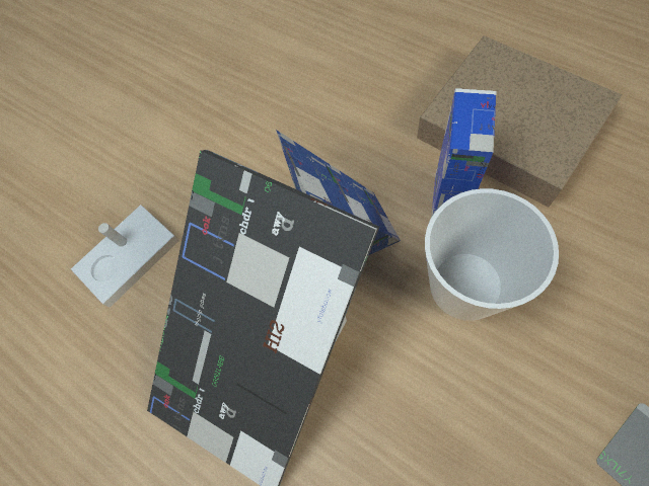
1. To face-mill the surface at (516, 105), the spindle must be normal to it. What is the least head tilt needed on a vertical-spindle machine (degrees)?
Approx. 0 degrees.
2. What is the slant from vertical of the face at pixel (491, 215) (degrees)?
Approx. 9 degrees.
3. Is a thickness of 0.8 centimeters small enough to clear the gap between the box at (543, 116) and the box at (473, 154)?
Yes.
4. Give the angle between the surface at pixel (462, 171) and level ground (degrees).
Approx. 90 degrees.
